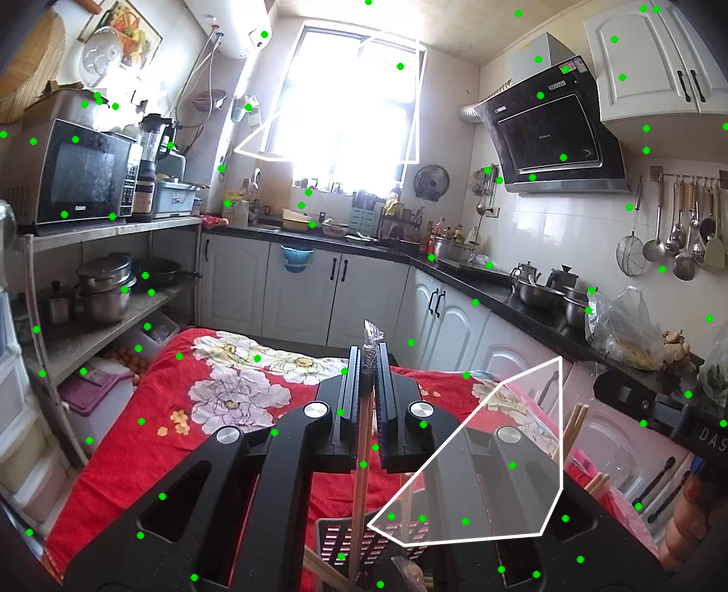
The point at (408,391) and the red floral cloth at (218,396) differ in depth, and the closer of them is the point at (408,391).
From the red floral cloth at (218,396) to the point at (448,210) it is 2.15 metres.
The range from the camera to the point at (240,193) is 1.79 metres.
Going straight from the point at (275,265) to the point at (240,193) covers 0.73 metres.
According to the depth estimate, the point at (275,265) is 1.53 metres from the camera.
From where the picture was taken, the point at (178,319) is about 1.31 metres away.
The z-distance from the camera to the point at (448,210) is 2.14 metres.
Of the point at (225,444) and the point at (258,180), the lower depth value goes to the point at (225,444).
